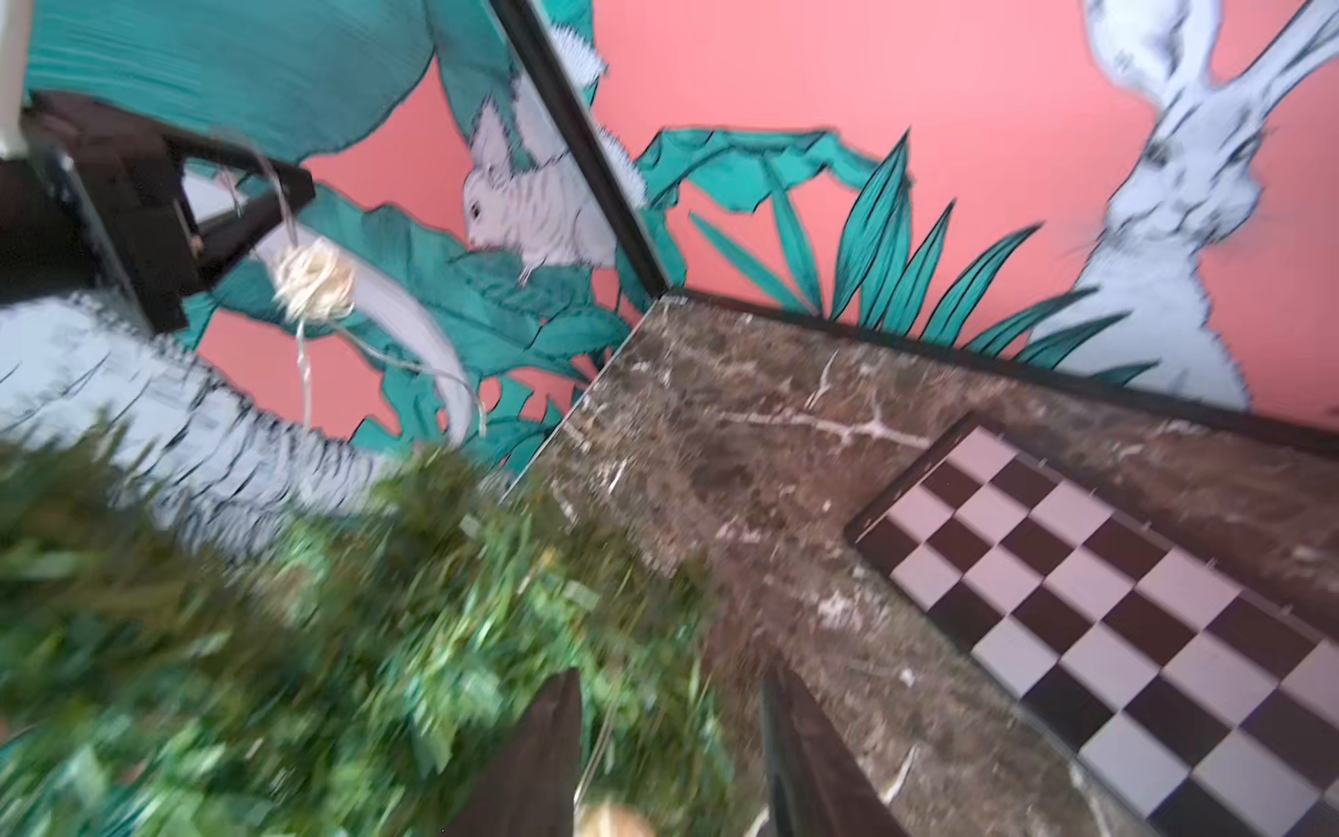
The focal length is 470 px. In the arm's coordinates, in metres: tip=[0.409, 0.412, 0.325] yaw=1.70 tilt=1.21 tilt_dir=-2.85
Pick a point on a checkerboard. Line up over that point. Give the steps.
Checkerboard: pixel (1169, 675)
Spot straight below the gripper: (844, 814)
Gap right in the picture ≈ 0.191 m
Gap up in the picture ≈ 0.052 m
Picture right, in the arm's axes = (cos(yaw), sin(yaw)) = (cos(1.70), sin(1.70)) = (-0.129, 0.992)
Picture up, in the arm's axes = (-sin(yaw), cos(yaw)) = (-0.992, -0.129)
Move = gap right × picture right + gap up × picture up = 0.191 × (-0.129, 0.992) + 0.052 × (-0.992, -0.129) = (-0.076, 0.183) m
Goal = tip + move = (0.409, 0.412) + (-0.076, 0.183) = (0.333, 0.595) m
Distance to move = √((-0.076)² + 0.183²) = 0.198 m
Lined up before the move (within 0.02 m)? 0.198 ≥ 0.02, so no
